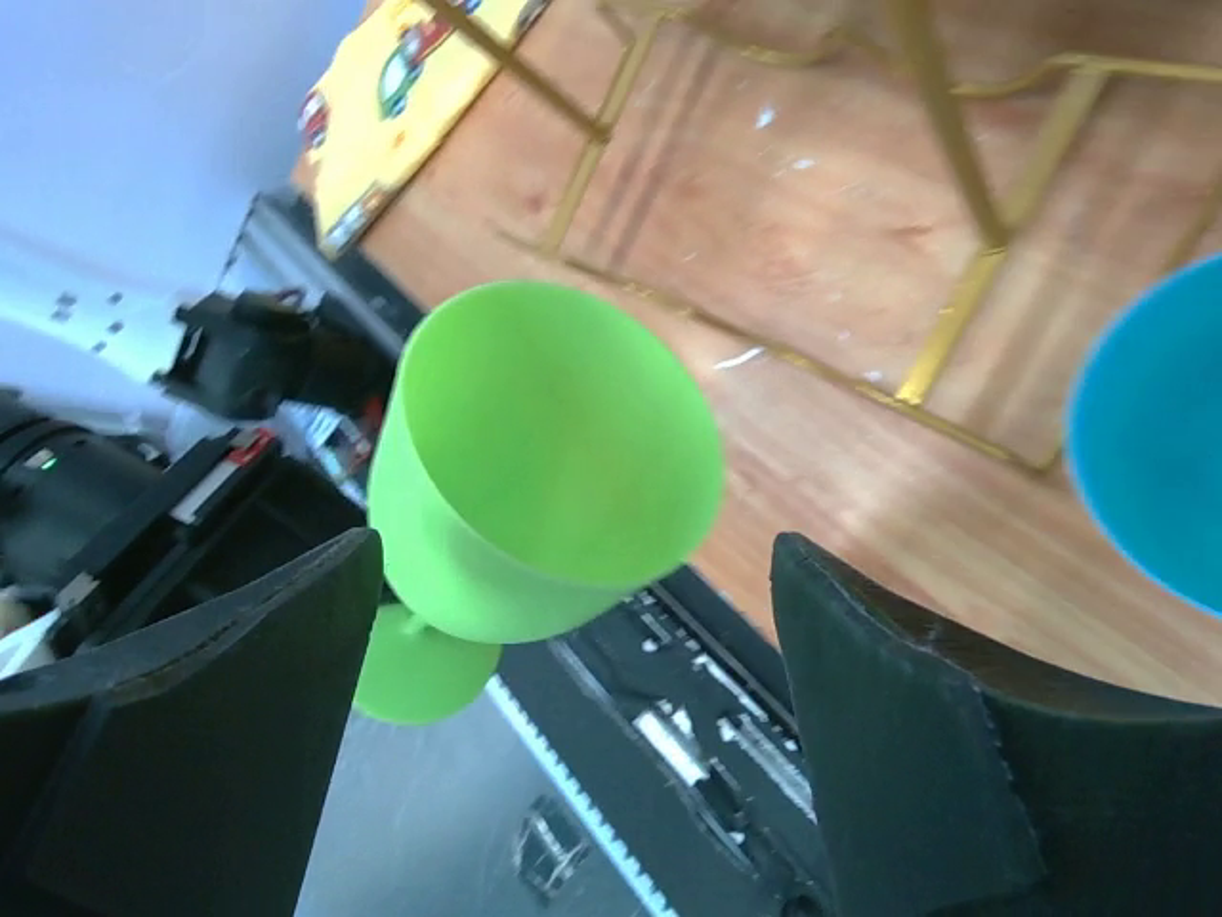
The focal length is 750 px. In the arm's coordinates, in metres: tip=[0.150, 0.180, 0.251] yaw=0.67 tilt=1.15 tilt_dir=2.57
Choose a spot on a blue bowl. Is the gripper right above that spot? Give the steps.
Blue bowl: at (1142, 444)
Where the gripper would land: (620, 554)
Gap right in the picture ≈ 0.095 m
Gap up in the picture ≈ 0.030 m
Picture right, in the arm's axes = (cos(yaw), sin(yaw)) = (cos(0.67), sin(0.67)) = (0.784, 0.621)
Picture up, in the arm's axes = (-sin(yaw), cos(yaw)) = (-0.621, 0.784)
Move = gap right × picture right + gap up × picture up = 0.095 × (0.784, 0.621) + 0.030 × (-0.621, 0.784) = (0.056, 0.083) m
Target = tip + move = (0.150, 0.180) + (0.056, 0.083) = (0.206, 0.263) m
Length of the move = √(0.056² + 0.083²) = 0.100 m
Lined up (within 0.02 m)? 0.100 ≥ 0.02, so no
